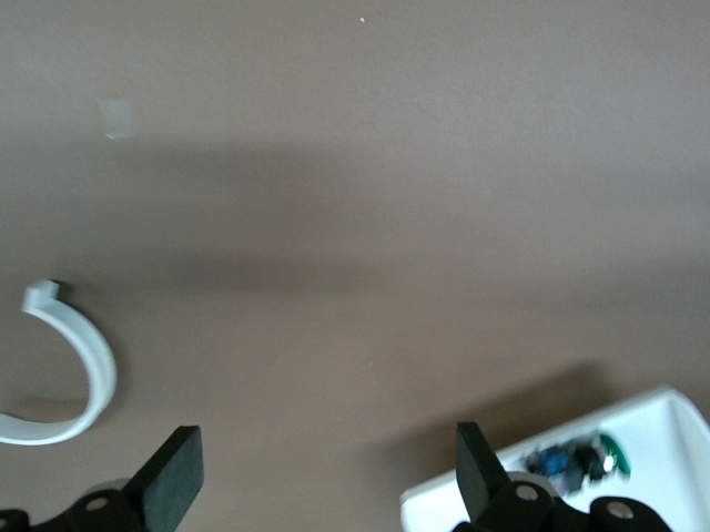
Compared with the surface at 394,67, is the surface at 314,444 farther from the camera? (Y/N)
Y
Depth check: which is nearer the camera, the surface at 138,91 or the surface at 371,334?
I'd say the surface at 138,91.
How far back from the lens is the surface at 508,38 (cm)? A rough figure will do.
34 centimeters from the camera.
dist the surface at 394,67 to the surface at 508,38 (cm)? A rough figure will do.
Around 9 centimeters.
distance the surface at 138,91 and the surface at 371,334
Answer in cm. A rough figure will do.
It comes to 29 centimeters.
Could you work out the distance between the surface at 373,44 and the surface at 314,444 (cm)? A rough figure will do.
Best guess: 39 centimeters.
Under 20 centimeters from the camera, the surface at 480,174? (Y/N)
N
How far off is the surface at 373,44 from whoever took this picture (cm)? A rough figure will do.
34 centimeters from the camera.
